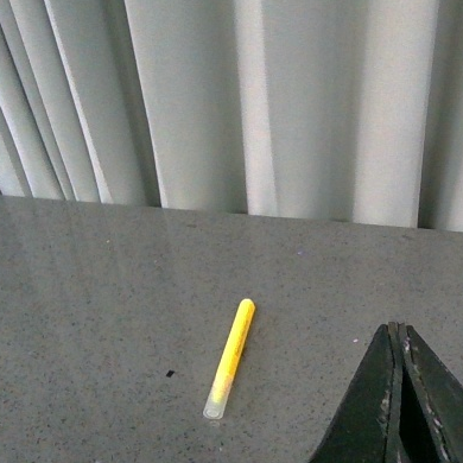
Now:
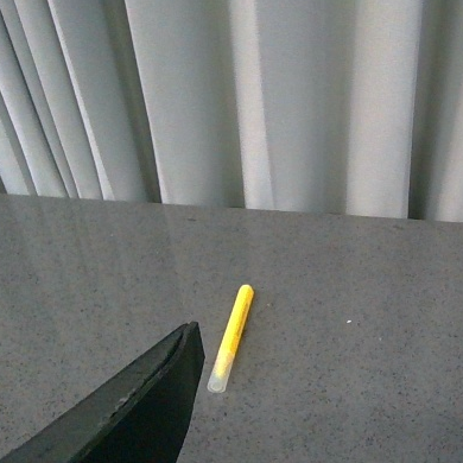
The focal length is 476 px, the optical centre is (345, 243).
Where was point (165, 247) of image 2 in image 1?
[164, 255]
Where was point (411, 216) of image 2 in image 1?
[421, 225]
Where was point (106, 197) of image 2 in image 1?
[103, 200]
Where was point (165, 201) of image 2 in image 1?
[165, 205]
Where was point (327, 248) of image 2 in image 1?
[332, 259]
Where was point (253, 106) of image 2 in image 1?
[257, 109]
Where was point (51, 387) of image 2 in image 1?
[37, 410]
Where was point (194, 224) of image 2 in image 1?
[194, 231]
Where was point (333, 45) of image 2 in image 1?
[342, 46]
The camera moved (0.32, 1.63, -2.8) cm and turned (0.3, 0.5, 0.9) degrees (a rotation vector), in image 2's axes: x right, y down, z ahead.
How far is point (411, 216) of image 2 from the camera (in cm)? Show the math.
Same point in image 1: (421, 225)
Lens distortion: small
Corrected for the turn = (421, 225) rotated by (-0.3, -0.5, -0.9) degrees = (416, 226)
Shift in y = 226 - 216 = 10 px
Pixels from centre = 226 - 243 = -17 px
Depth = (focal length * move down - pixels from centre * move ahead) / shift = (476 * 1.63 - (-17) * (-2.8)) / 10 = (775.88 - 47.6) / 10 = 728.28 / 10 = 72.8 cm
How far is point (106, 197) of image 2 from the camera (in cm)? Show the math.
Same point in image 1: (103, 200)
Lens distortion: small
Corrected for the turn = (103, 200) rotated by (-0.3, -0.5, -0.9) degrees = (97, 206)
Shift in x = 97 - 106 = -9 px, too small to triangulate
Estimated depth ~ 68.4 cm
